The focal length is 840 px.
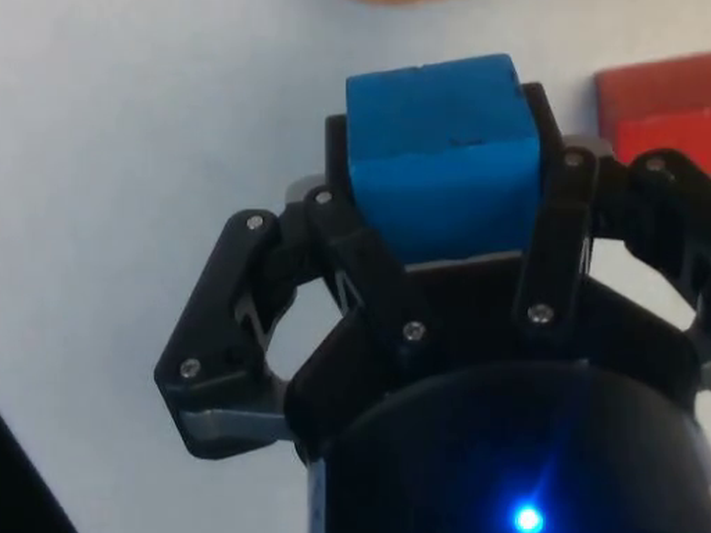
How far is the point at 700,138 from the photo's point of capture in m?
0.330

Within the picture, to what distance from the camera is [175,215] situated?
1.401 feet

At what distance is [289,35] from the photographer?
366 mm

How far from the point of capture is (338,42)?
367mm

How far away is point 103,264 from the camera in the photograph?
1.471ft

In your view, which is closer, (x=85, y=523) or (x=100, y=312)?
(x=100, y=312)

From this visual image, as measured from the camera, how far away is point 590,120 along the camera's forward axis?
1.249 feet

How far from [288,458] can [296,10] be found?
0.288 meters

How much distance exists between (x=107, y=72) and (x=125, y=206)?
7.2cm

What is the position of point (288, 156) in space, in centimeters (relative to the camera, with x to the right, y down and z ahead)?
(-3.2, -5.3, 40.2)

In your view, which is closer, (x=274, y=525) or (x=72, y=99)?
(x=72, y=99)

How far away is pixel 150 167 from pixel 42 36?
0.076 meters

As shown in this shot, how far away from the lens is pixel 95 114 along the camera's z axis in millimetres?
396

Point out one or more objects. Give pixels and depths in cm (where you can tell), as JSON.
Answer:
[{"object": "red cube", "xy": [668, 115], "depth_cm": 32.8}, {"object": "blue cube", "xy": [445, 157]}]

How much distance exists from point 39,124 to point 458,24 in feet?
0.662

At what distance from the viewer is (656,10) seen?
35.1cm

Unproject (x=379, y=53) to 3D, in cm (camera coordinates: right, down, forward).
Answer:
(1.1, -9.3, 36.9)
